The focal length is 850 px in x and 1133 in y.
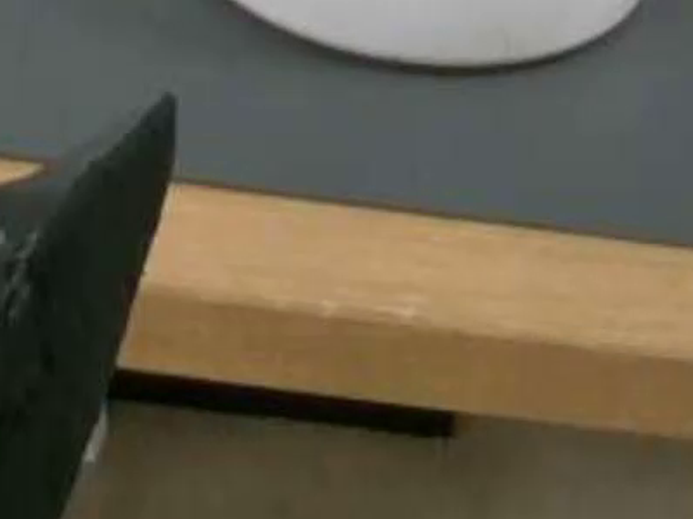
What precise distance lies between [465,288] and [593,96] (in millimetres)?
88

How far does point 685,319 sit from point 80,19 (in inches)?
8.09

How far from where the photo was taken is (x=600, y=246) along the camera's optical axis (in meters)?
0.229

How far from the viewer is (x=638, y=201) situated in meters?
0.239

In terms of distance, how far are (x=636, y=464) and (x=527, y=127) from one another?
102.7cm

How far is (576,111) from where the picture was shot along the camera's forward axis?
0.875 ft

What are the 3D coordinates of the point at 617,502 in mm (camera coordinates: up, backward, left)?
(-249, -1146, -373)

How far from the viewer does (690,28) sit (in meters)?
0.304

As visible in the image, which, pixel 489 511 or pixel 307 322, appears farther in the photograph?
pixel 489 511

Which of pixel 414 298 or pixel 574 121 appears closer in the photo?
pixel 414 298

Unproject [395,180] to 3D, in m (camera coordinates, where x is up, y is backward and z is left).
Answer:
(0.017, -0.242, -0.015)

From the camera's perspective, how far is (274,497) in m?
1.151

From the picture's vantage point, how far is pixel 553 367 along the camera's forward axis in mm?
212

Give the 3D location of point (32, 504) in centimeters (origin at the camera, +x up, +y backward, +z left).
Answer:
(-1.9, -9.2, 3.2)

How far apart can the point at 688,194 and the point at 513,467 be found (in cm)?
97.6

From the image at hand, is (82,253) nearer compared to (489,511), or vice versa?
(82,253)

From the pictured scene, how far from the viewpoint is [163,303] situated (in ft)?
0.723

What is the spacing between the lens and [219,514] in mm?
1133

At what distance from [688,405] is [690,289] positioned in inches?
0.92

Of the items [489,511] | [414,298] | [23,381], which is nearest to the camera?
[23,381]

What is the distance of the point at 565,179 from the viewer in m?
0.246

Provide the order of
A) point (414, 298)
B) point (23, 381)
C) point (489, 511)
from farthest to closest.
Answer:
point (489, 511) → point (414, 298) → point (23, 381)

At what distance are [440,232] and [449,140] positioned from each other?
33mm
